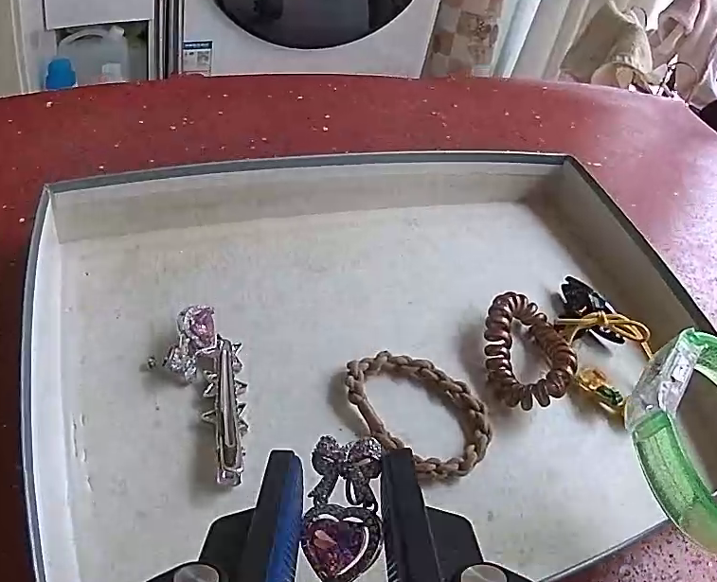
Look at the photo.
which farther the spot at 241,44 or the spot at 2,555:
the spot at 241,44
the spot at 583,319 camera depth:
0.25 metres
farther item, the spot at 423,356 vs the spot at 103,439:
the spot at 423,356
